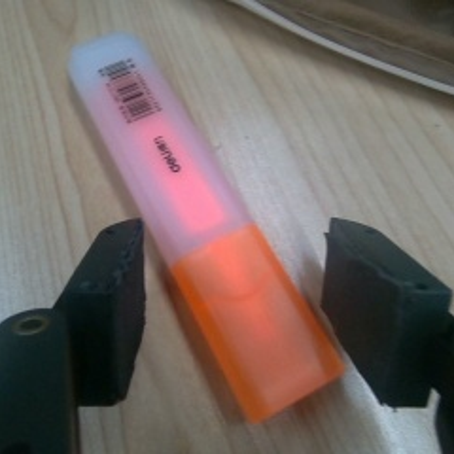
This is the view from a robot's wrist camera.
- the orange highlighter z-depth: 10.7 cm
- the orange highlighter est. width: 2.5 cm
